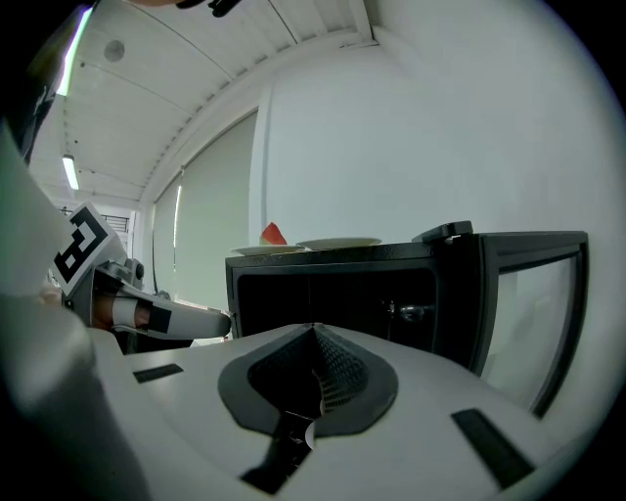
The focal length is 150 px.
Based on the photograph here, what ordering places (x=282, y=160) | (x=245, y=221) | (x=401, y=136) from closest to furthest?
(x=401, y=136)
(x=282, y=160)
(x=245, y=221)

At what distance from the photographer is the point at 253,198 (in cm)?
72.4

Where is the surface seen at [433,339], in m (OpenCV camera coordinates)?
(0.157, 0.115, 0.145)

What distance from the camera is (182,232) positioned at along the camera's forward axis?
4.542 ft

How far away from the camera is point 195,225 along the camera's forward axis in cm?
124.6

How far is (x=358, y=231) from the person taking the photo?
0.52m

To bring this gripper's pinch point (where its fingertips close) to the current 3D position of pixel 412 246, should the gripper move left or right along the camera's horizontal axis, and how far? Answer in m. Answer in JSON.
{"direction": "right", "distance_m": 0.129}

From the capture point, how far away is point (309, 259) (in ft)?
0.68

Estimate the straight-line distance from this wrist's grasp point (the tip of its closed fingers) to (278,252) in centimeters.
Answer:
14.9

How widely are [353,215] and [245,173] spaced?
2.890 feet

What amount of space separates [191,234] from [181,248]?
12.38 inches

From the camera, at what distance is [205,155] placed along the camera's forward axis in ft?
4.25

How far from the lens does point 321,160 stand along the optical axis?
589 mm

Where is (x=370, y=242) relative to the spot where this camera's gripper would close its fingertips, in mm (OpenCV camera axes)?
(82, -65, 82)

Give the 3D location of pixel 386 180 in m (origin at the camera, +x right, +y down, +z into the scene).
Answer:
(0.265, -0.257, 0.474)

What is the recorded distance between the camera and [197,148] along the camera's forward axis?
137.1 centimetres

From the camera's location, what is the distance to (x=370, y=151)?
500 mm

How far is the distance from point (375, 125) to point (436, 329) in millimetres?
730

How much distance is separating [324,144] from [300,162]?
0.14 m

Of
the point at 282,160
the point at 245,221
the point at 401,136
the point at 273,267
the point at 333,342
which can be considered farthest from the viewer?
the point at 245,221

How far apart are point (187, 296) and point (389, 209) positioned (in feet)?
6.45

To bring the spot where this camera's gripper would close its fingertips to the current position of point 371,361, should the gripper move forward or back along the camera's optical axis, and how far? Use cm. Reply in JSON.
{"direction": "back", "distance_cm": 4.8}

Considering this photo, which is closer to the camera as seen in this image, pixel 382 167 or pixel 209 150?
pixel 382 167

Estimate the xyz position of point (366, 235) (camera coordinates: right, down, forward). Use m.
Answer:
(0.187, -0.057, 0.504)

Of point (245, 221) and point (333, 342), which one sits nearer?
point (333, 342)

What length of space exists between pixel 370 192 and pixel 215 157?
1.56 meters

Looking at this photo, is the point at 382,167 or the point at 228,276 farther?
the point at 382,167
